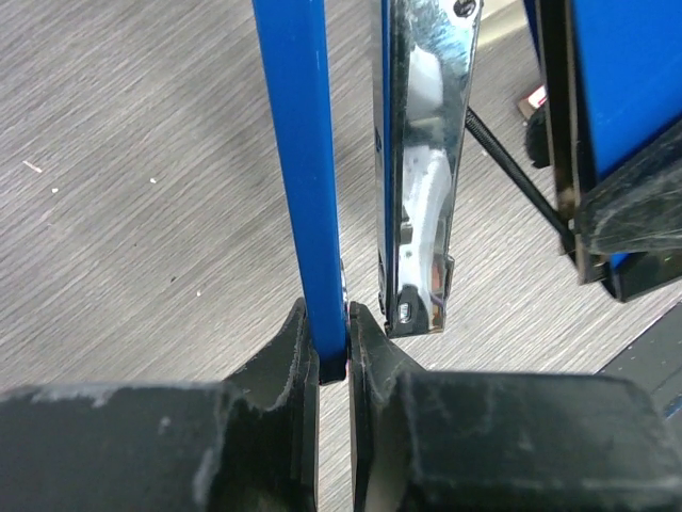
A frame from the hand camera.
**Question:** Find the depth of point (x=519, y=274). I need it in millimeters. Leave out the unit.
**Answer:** 283

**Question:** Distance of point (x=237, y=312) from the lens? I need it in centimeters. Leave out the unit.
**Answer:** 26.1

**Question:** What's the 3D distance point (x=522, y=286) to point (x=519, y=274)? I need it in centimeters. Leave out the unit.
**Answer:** 0.8

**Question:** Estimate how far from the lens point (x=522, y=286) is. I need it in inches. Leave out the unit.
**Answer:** 11.2

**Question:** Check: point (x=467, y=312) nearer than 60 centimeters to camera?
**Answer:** yep

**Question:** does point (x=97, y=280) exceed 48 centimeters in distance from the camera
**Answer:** nope

